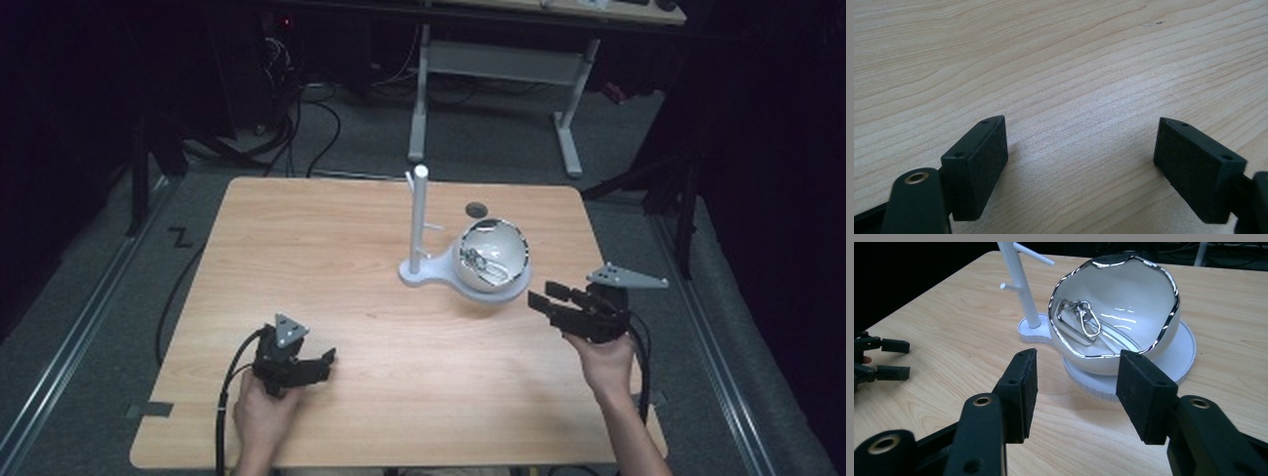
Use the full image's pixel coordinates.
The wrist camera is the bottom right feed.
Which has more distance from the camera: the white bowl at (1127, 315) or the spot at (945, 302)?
The spot at (945, 302)
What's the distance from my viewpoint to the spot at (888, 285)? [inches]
Approximately 27.4 inches
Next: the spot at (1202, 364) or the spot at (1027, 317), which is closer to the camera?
The spot at (1202, 364)
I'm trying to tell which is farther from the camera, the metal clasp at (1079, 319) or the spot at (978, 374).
The spot at (978, 374)
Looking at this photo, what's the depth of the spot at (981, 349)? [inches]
Approximately 14.0 inches
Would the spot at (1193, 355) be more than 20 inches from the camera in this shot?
No
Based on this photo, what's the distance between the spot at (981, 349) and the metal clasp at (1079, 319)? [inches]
Approximately 7.3 inches
